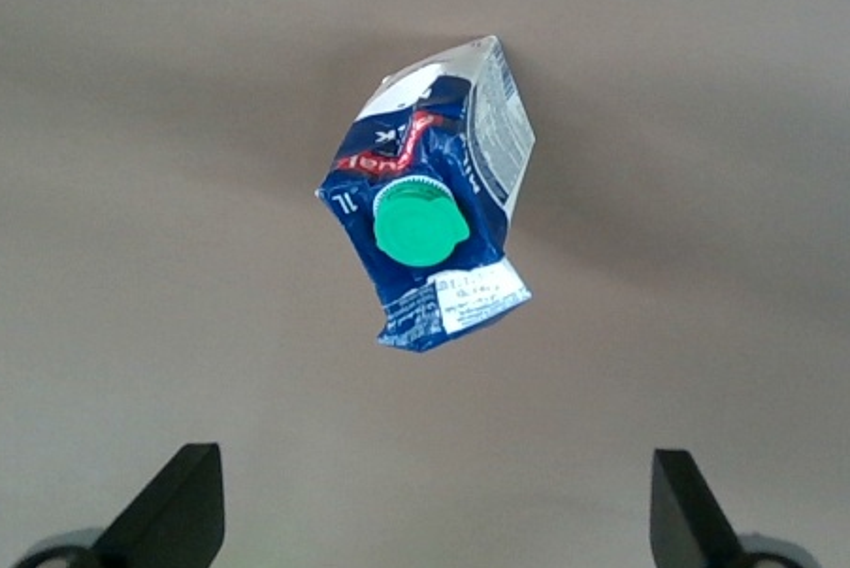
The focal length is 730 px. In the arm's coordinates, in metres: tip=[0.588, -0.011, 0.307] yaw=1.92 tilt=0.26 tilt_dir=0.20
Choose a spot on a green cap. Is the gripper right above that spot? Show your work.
Green cap: pixel (419, 217)
Spot straight below the gripper: (472, 249)
Error right in the image ≈ -0.019 m
Error up in the image ≈ 0.014 m
Image right, in the arm's axes = (cos(yaw), sin(yaw)) = (cos(1.92), sin(1.92)) = (-0.342, 0.940)
Image up, in the arm's axes = (-sin(yaw), cos(yaw)) = (-0.940, -0.342)
Move = error right × image right + error up × image up = -0.019 × (-0.342, 0.940) + 0.014 × (-0.940, -0.342) = (-0.007, -0.023) m
Target = tip + move = (0.588, -0.011) + (-0.007, -0.023) = (0.581, -0.034) m
Length of the move = √((-0.007)² + (-0.023)²) = 0.024 m
Lined up (within 0.02 m)? 0.024 ≥ 0.02, so no
